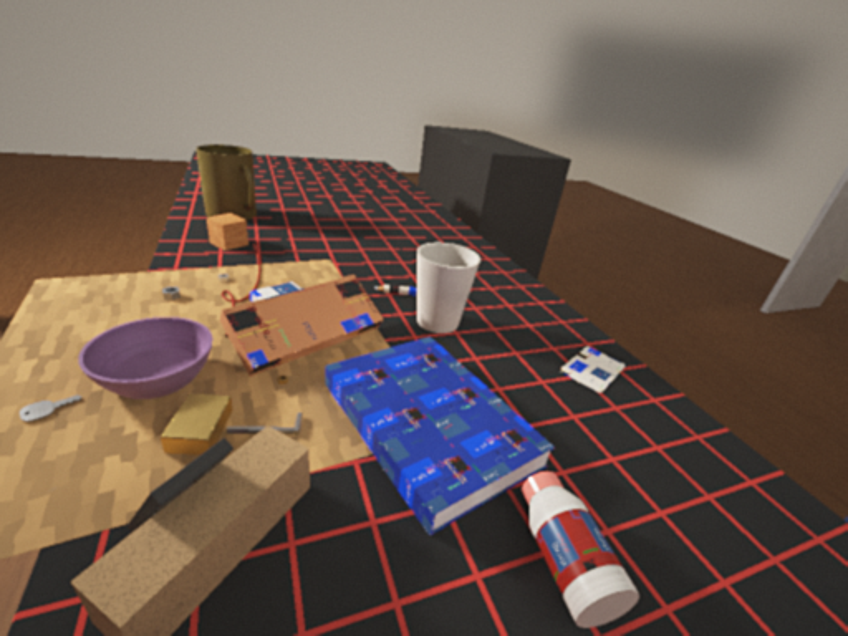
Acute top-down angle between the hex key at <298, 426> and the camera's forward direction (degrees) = 79
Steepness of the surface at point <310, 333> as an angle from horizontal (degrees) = 30
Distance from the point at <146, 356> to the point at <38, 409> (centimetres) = 9.4
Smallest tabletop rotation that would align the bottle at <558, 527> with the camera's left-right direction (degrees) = 77
